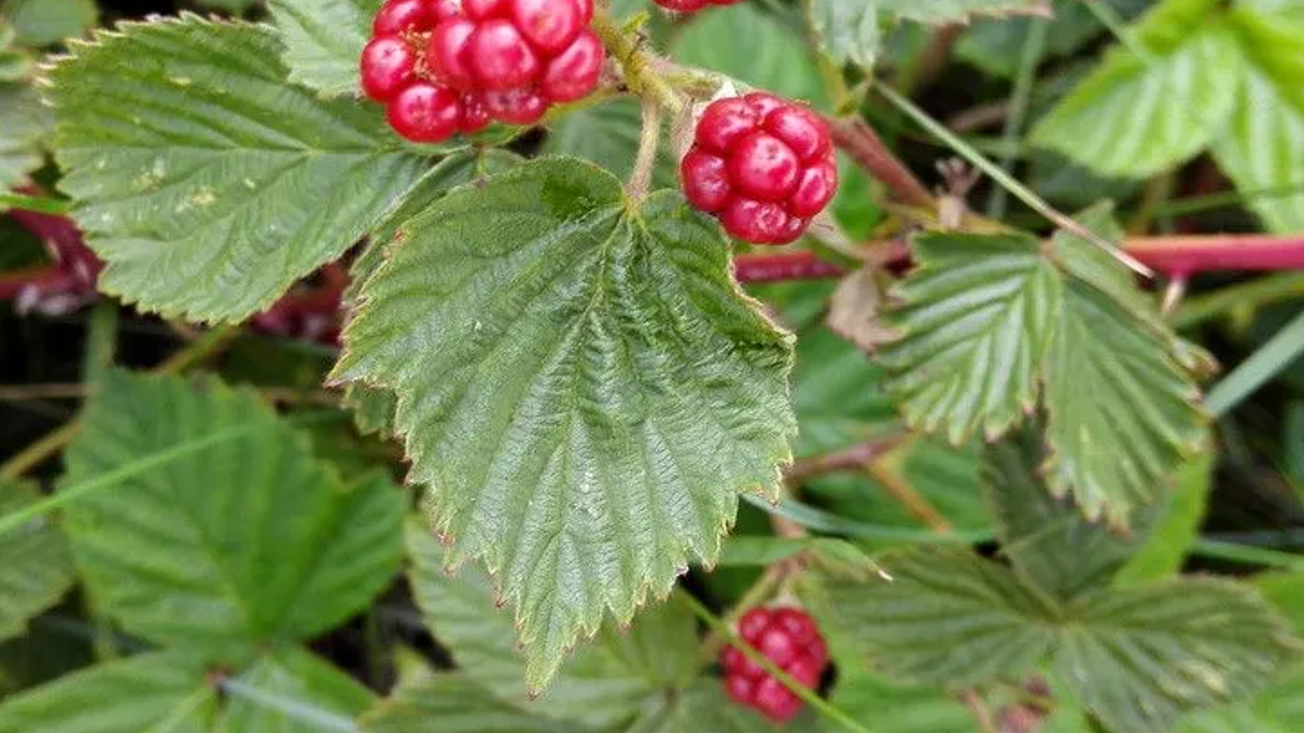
The green leaf seen at (575, 390) lies at roughly 16 cm from the camera.
The actual distance between the green leaf seen at (575, 390) and point (188, 181) is close to 4 cm.
The camera sees point (188, 181) at a depth of 17 cm.
Of point (154, 69) and the red unripe blackberry seen at (481, 53), the one in front from the camera's view is the red unripe blackberry seen at (481, 53).
The z-distance from the camera to point (1106, 358) is 20 cm.
distance from point (1106, 358) to the red unripe blackberry seen at (481, 53) is roughly 9 cm
From the lens, point (1097, 291) is about 20 cm away.
